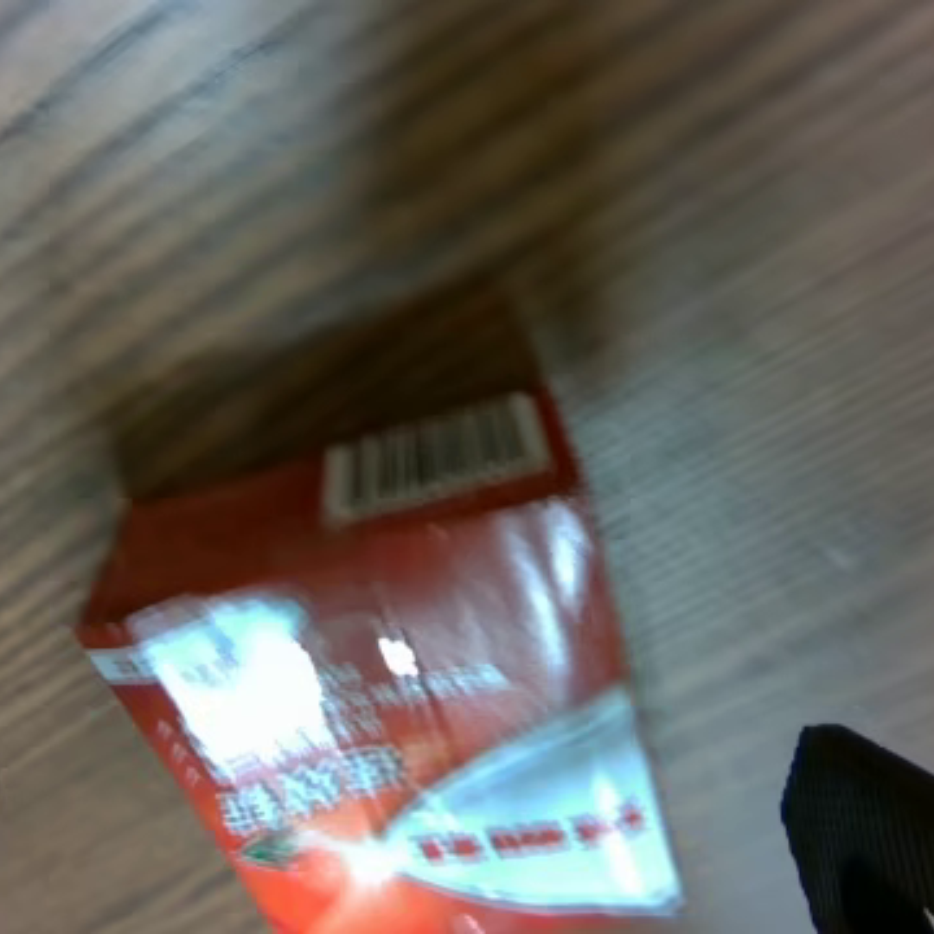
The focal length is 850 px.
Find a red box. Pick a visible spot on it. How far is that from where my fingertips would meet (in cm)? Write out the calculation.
Where the fingertips would meet: at (372, 772), depth ≈ 9.5 cm
Red box: at (348, 631), depth ≈ 10.3 cm
Ahead = object depth − fingertip depth = 10.3 − 9.5 = 0.8 cm
Right of the fingertips ≈ -0.3 cm
Down from the fingertips ≈ -1.4 cm
Distance = √(ahead² + right² + down²) = √(0.8² + (-0.3)² + (-1.4)²) = 1.6 cm
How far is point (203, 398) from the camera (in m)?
0.127
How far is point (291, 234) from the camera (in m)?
0.115
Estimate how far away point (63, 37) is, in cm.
10.4
